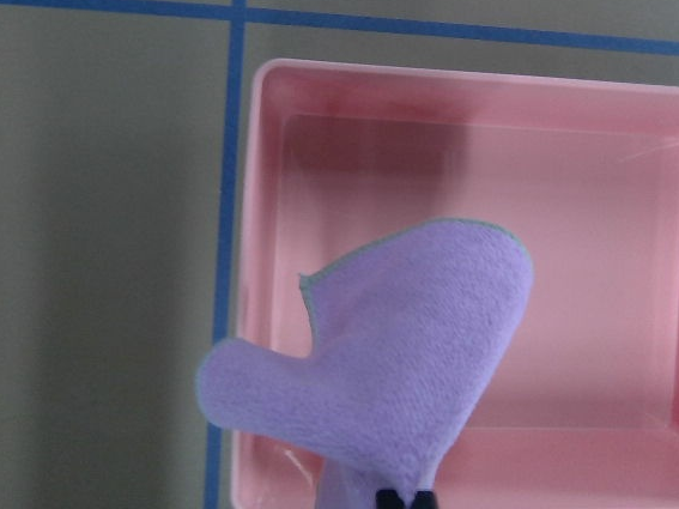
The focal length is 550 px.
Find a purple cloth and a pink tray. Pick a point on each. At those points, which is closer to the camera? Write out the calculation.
Purple cloth: at (418, 311), depth: about 19.2 cm
Pink tray: at (610, 407), depth: about 40.5 cm
Comparison: 19.2 < 40.5
Answer: purple cloth
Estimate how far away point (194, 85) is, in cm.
37.8
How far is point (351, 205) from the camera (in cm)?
38.5
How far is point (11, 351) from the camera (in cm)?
37.1
